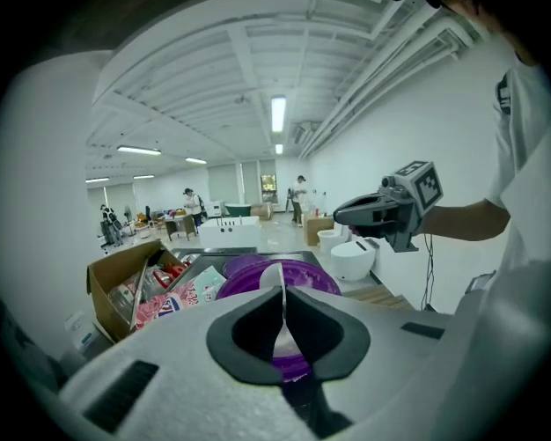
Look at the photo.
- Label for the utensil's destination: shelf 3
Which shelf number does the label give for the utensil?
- Shelf 3
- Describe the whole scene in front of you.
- I'm looking through a wide-angle lens into a large white room with exposed ceiling pipes and strip lights. Close by are black gripper fingers around a pale utensil, something purple, and a cardboard box filled with packages, while a person's arm holds another gripper device on the right. Several people and pieces of furniture are visible farther back.
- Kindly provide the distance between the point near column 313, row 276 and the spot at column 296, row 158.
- Measured in 3D, the distance from the point near column 313, row 276 to the spot at column 296, row 158 is 5.30 metres.
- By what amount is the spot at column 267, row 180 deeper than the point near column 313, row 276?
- Relative to the camera, the spot at column 267, row 180 is deeper than the point near column 313, row 276 by 4.79 metres.
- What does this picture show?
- It shows a fisheye view of a gripper holding a pale utensil near a purple object, with a cardboard box of packages to the left and a busy white room behind.
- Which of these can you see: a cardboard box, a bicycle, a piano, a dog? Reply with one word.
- Box
